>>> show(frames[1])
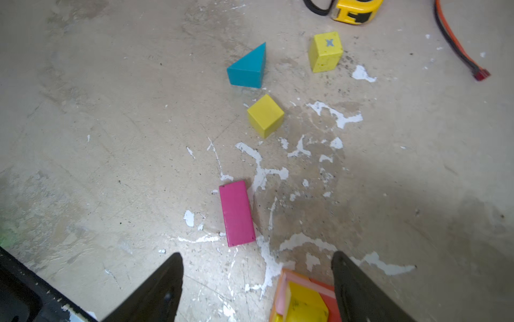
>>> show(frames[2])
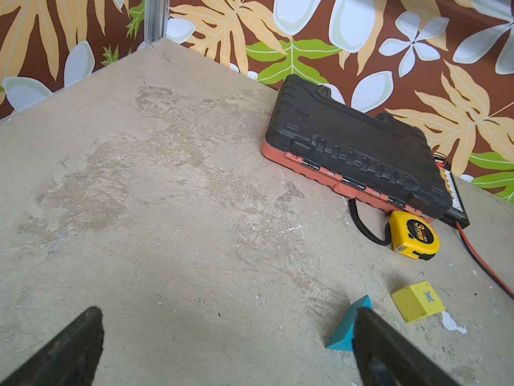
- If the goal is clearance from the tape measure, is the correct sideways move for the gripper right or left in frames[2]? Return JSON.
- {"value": "left"}
